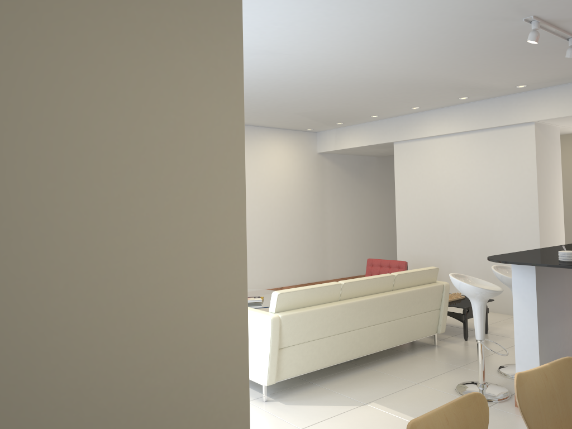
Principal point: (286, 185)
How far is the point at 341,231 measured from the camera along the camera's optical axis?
420 inches

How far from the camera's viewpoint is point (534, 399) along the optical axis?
86.6 inches

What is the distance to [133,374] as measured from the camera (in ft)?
5.87

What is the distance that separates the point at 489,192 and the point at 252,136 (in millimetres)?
4262

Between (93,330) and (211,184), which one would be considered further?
(211,184)

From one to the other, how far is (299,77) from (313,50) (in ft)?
3.32

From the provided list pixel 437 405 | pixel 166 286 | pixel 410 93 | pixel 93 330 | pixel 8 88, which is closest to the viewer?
pixel 8 88

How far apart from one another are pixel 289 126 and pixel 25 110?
8.03 metres

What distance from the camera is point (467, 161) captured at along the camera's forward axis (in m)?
7.75

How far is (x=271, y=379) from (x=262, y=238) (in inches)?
207

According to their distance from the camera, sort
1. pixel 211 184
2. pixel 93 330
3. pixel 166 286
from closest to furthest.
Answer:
pixel 93 330 → pixel 166 286 → pixel 211 184

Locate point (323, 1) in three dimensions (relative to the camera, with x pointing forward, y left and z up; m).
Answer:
(3.76, -0.29, 1.39)

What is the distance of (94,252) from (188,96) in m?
0.70

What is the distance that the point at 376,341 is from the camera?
5001mm

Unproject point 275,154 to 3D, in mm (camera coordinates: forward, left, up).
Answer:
(9627, 212, 601)

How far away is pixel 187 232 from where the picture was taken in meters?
1.95

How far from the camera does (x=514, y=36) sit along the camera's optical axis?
183 inches

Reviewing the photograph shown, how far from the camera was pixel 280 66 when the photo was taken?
5.46m

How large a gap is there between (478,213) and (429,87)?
2.25m

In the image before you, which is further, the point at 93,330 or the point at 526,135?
the point at 526,135

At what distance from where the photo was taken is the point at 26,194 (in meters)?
1.60

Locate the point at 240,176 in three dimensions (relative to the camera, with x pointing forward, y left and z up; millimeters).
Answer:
(2122, 195, 36)

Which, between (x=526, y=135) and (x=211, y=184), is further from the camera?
(x=526, y=135)
